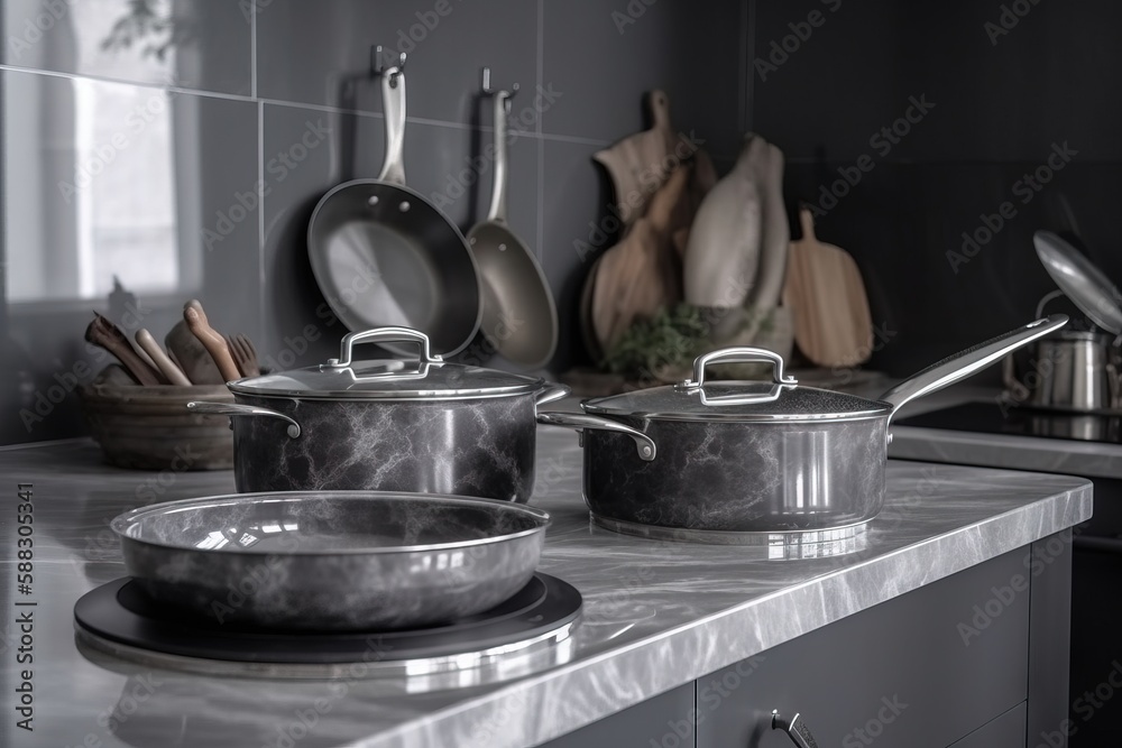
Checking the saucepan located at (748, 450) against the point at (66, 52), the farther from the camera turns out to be the point at (66, 52).
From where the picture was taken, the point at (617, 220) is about 9.0 feet away.
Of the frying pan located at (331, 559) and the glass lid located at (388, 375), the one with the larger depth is the glass lid.
